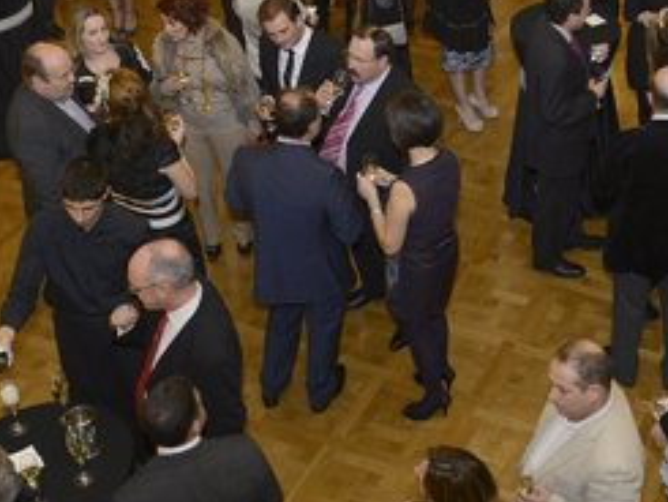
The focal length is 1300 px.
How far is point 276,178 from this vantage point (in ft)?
16.7

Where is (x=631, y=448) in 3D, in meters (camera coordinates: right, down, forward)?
(0.88, 0.59, 3.78)

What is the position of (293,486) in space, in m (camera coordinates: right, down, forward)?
(-0.16, 0.97, 5.49)

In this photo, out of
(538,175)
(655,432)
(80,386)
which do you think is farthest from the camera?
(538,175)

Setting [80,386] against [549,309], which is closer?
[80,386]

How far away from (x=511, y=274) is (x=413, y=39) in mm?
2669

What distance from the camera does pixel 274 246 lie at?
5280mm

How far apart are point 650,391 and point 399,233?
150 centimetres

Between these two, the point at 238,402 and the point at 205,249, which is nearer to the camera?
the point at 238,402

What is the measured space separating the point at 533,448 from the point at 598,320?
2282mm

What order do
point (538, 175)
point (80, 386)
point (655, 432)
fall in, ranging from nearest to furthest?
point (655, 432) < point (80, 386) < point (538, 175)

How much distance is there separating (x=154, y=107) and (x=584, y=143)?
1951 mm

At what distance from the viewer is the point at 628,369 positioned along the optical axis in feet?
18.5

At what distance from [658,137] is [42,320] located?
320 centimetres

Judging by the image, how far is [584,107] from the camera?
574 centimetres

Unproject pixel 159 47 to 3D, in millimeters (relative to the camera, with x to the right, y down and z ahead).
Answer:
(-775, -920, 6004)

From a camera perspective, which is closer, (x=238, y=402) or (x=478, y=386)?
(x=238, y=402)

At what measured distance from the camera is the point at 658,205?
5.02 meters

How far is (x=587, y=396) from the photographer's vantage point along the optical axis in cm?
367

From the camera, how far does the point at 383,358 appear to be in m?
6.10

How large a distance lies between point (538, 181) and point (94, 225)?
2.25 m

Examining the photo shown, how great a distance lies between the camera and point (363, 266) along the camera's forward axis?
621 centimetres

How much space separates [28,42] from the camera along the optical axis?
23.8 ft
